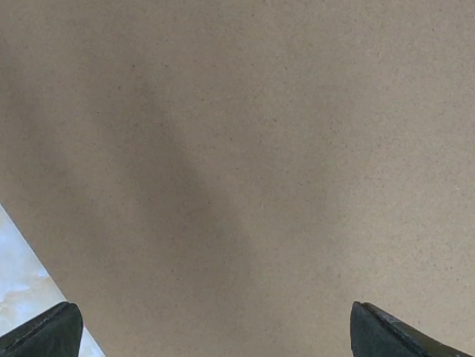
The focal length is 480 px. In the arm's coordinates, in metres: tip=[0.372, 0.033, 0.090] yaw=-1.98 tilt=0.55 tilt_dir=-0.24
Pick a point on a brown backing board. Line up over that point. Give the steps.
Brown backing board: pixel (266, 154)
Going straight down, the gripper lands at: (230, 240)
Offset right in the picture ~ 0.016 m
Offset up in the picture ~ 0.039 m
Picture right, in the arm's axes = (cos(yaw), sin(yaw)) = (cos(-1.98), sin(-1.98)) = (-0.398, -0.917)
Picture up, in the arm's axes = (-sin(yaw), cos(yaw)) = (0.917, -0.398)
Move = offset right * picture right + offset up * picture up = 0.016 * (-0.398, -0.917) + 0.039 * (0.917, -0.398) = (0.029, -0.030) m
Target = tip + move = (0.372, 0.033) + (0.029, -0.030) = (0.401, 0.003) m
Distance to move = sqrt(0.029**2 + (-0.030)**2) = 0.042 m
Lined up before the move (within 0.02 m)? 0.042 >= 0.02, so no
